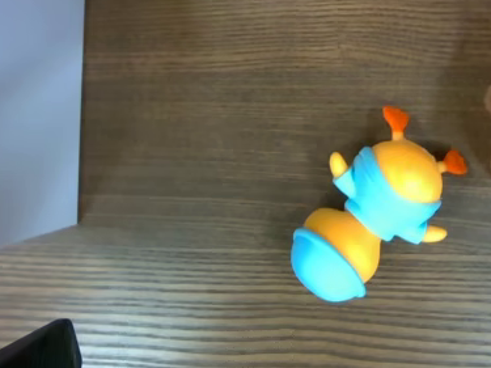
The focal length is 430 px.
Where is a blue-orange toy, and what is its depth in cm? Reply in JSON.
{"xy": [390, 185], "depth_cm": 22.5}
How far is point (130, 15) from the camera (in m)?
0.281
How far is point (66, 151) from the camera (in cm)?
27.8
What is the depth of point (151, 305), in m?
0.299
